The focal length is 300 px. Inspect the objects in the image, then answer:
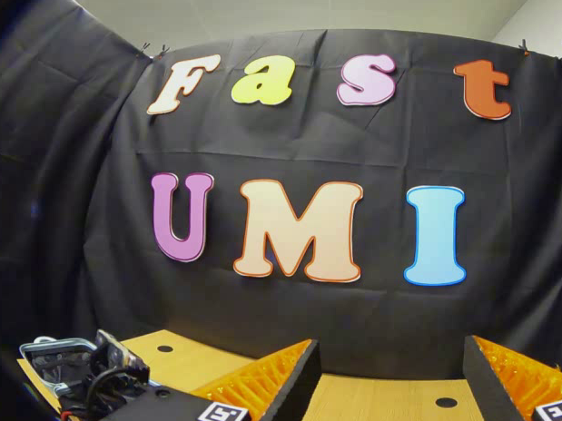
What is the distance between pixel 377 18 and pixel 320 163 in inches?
85.23

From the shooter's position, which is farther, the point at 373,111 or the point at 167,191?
the point at 167,191

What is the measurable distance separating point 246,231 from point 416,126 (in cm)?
63.9

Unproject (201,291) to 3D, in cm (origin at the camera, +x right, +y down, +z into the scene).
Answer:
(-28.4, 29.1, 92.1)

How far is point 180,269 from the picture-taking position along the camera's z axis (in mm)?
955

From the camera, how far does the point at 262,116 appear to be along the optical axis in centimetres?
97.3

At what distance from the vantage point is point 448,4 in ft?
4.894

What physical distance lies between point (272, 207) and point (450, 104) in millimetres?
678

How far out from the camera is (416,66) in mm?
833

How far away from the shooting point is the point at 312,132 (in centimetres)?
91.6

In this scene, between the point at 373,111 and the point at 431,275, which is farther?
the point at 373,111

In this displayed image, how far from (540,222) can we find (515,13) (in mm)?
2149

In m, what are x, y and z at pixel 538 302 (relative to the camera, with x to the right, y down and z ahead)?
(0.732, 0.331, 0.575)

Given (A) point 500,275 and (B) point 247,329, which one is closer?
(A) point 500,275

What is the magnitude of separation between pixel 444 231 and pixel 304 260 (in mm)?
413

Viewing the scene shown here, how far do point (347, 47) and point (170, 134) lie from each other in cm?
76.9

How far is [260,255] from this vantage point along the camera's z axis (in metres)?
0.871

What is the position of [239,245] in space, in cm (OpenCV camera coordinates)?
(-13.3, 11.8, 89.7)

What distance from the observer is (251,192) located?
917 mm

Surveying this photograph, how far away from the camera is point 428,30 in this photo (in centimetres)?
191.4

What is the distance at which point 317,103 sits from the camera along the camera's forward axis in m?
0.933
